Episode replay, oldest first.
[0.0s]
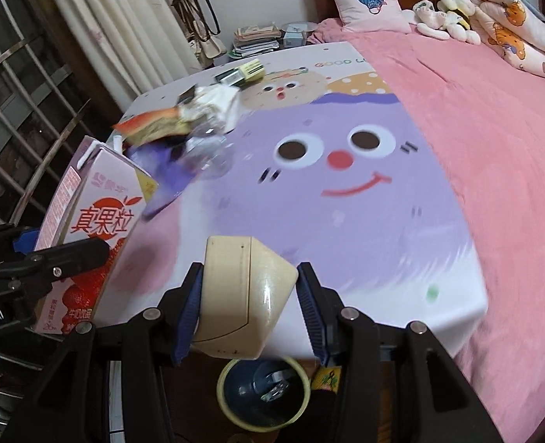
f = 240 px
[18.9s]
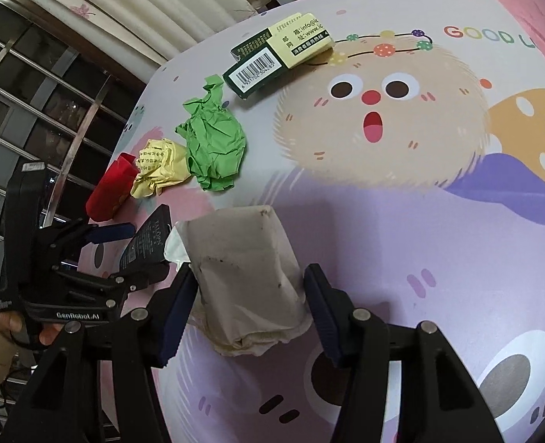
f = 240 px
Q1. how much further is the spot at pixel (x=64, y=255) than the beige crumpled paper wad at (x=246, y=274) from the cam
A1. Around 2.4 in

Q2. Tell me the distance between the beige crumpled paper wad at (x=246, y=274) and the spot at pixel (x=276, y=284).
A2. Around 0.5 in

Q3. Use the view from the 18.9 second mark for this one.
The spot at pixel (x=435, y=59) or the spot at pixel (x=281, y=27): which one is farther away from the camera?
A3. The spot at pixel (x=281, y=27)

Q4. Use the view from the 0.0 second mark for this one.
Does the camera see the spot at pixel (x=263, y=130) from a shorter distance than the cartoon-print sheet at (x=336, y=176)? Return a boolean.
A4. False

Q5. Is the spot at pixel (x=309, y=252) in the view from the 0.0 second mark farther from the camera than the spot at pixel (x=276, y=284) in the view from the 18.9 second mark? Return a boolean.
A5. True

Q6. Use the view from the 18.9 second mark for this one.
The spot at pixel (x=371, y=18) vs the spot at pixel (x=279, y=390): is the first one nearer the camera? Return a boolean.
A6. False

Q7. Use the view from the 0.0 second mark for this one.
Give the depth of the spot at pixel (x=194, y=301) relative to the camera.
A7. Around 3.9 in

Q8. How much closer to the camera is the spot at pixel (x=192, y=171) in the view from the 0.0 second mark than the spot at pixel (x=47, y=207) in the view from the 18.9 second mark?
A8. 4.5 in

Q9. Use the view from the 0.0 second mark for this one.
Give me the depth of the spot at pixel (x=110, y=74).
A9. Around 23.7 in

